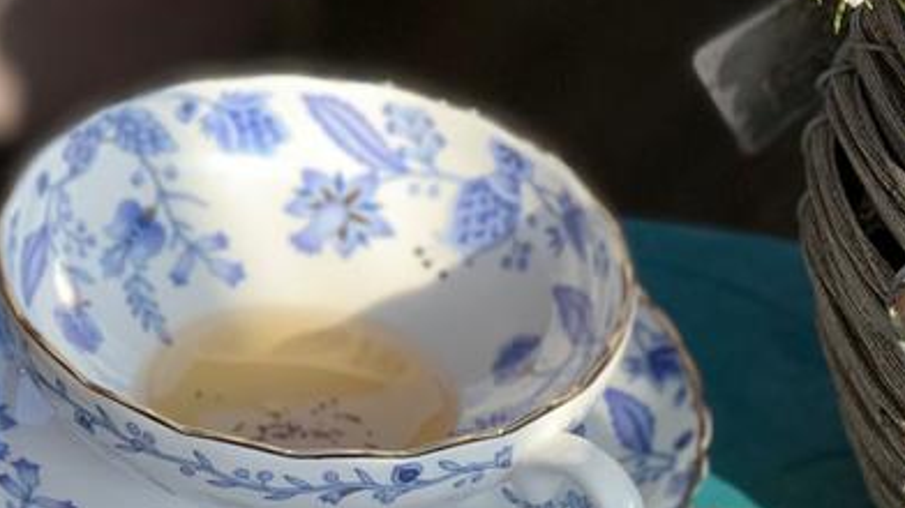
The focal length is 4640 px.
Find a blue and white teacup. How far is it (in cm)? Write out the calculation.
Pixel: (326, 264)
Edges: (3, 208), (612, 363)
Span in pixels = sqrt((612 - 3)^2 + (363 - 208)^2) = 628 px
True span ≈ 11.9 cm
Depth = focal length * true span / span in pixels = 4640 * 11.9 / 628 = 87.9 cm
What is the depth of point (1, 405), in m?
0.850
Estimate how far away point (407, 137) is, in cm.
89.2
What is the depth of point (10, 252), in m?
0.843
